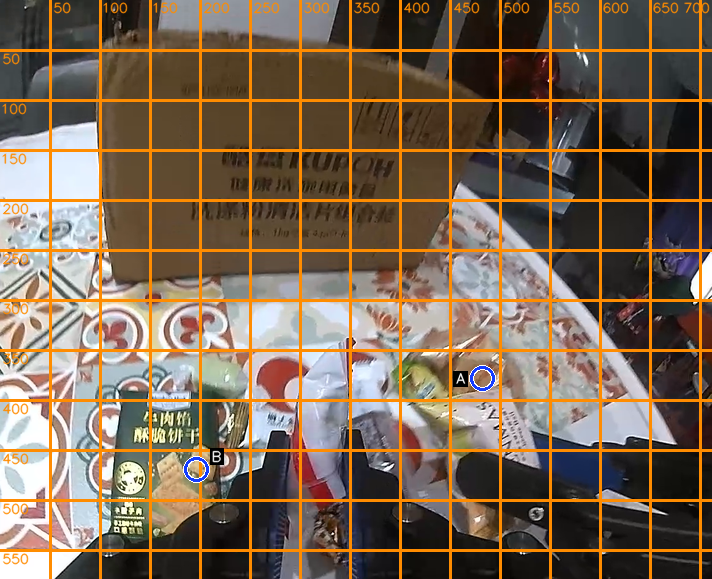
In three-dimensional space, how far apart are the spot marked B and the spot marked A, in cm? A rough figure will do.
15cm
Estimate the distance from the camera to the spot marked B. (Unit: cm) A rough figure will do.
13cm
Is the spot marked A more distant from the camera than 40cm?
No
